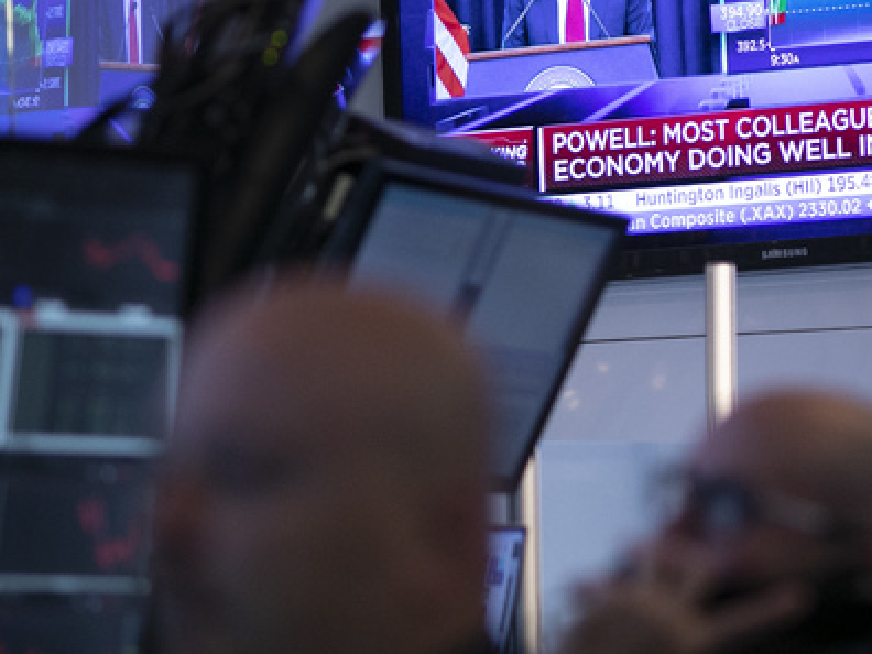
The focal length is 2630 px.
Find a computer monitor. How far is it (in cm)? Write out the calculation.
Pixel: (485, 280)
Edges: (375, 161), (564, 373)
Size in pixels = sqrt((564 - 375)^2 + (373 - 161)^2) = 284 px
Real size ≈ 32.5 cm
Distance from the camera = focal length * real size / size in pixels = 2630 * 32.5 / 284 = 301.0 cm
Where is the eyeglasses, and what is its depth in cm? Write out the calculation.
Pixel: (740, 507)
Edges: (657, 492), (853, 529)
Size in pixels = sqrt((853 - 657)^2 + (529 - 492)^2) = 199 px
Real size ≈ 14.8 cm
Distance from the camera = focal length * real size / size in pixels = 2630 * 14.8 / 199 = 195.6 cm
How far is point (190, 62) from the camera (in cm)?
270.5
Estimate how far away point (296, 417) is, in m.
2.01
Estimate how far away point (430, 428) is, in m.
2.04
